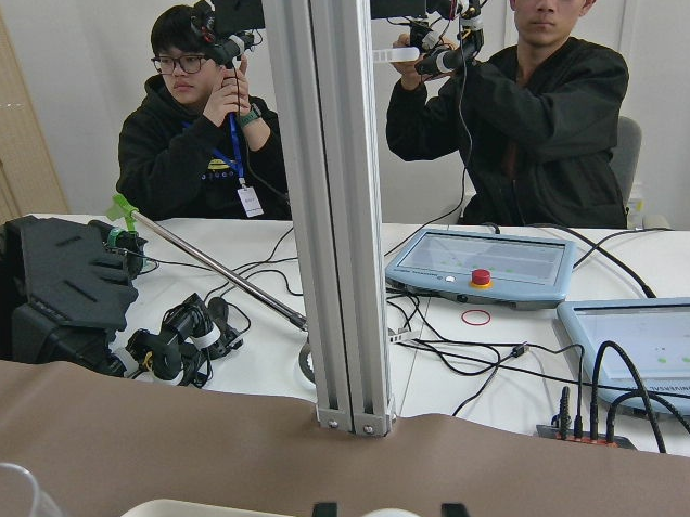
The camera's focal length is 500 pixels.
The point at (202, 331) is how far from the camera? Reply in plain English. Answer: From the viewpoint of this photo, the point at (202, 331) is 65.4 cm away.
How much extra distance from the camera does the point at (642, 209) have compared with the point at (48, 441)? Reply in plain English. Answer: The camera's distance to the point at (642, 209) is greater than its distance to the point at (48, 441) by 174.2 cm.
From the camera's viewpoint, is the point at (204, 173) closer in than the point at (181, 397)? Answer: No.
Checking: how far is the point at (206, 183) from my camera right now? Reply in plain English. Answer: From the lens, the point at (206, 183) is about 133.6 cm away.
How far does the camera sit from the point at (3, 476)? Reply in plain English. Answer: The range from the camera to the point at (3, 476) is 44.3 cm.
